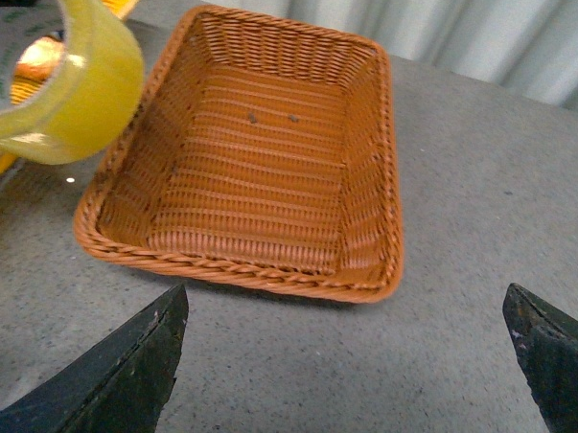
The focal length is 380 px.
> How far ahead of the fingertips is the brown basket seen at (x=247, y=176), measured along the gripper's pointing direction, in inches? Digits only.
10.4
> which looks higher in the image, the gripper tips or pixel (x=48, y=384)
the gripper tips
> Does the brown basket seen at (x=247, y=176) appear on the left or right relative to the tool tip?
left
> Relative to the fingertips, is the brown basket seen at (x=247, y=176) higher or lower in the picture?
higher
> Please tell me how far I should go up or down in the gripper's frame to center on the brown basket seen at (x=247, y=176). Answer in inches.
down 3.6
